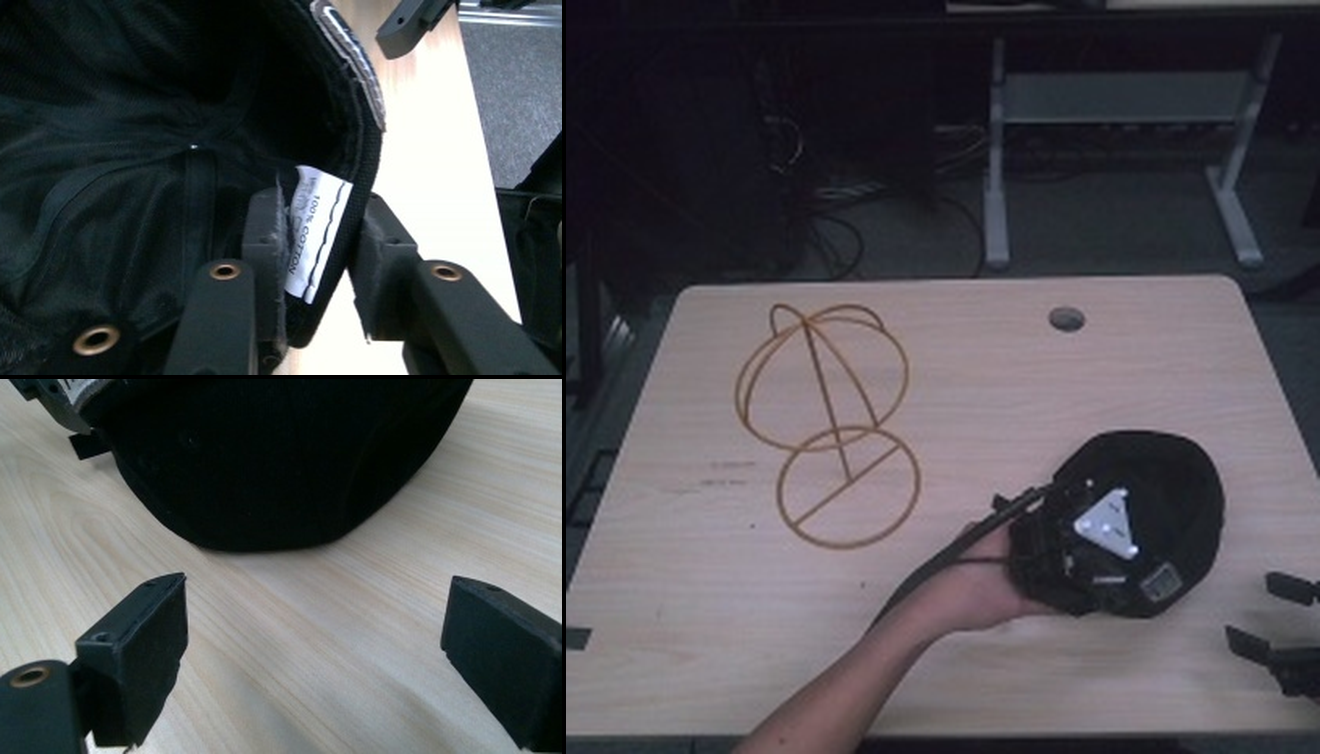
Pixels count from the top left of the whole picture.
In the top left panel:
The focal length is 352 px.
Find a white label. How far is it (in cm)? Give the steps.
Pixel: (313, 230)
Opposite edges: (287, 291), (326, 173)
Apparent span = √((326 − 287)² + (291 − 173)²) = 124 px
True span ≈ 3.3 cm
Distance from the camera = focal length × true span ÷ apparent span = 352 × 3.3 ÷ 124 = 9.4 cm
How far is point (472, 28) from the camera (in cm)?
109.6
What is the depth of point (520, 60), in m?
1.05
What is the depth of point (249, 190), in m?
0.18
